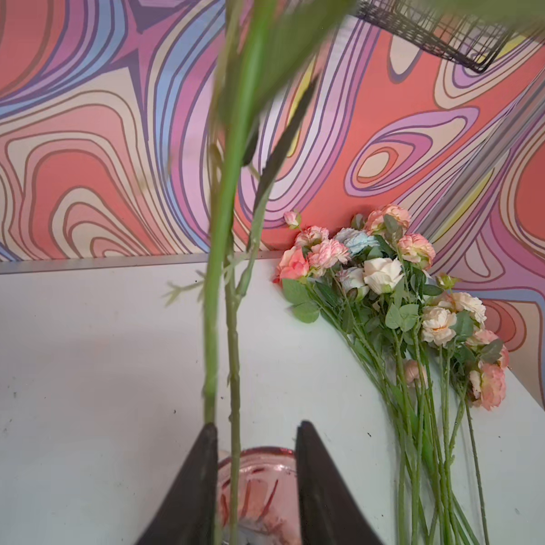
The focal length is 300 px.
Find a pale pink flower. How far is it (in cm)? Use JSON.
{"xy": [416, 248], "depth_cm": 55.9}
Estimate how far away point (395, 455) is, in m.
0.403
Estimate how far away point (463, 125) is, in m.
0.583
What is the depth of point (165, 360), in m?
0.395
